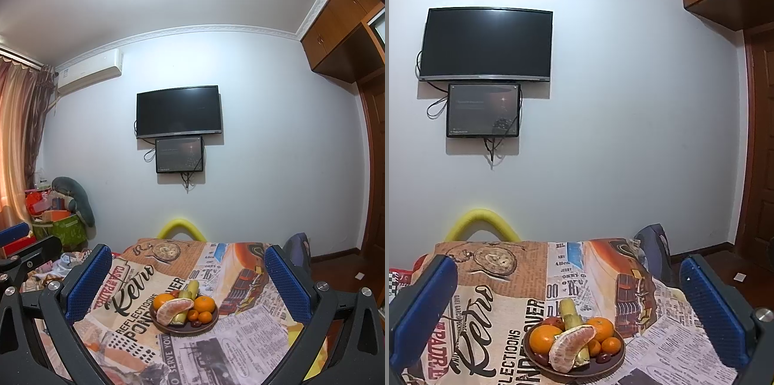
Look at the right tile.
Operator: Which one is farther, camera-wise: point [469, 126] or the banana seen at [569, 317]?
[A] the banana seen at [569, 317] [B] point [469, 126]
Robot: B
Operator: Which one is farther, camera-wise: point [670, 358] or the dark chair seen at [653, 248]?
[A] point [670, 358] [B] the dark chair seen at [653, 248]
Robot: B
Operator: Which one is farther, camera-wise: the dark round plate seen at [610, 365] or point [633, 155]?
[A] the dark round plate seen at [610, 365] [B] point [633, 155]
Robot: B
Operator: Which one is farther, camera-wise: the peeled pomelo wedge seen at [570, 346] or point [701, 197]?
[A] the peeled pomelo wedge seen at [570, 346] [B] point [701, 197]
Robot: B
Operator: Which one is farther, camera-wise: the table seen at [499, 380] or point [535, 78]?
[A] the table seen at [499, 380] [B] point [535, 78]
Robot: B
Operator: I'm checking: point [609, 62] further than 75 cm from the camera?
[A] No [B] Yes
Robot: B
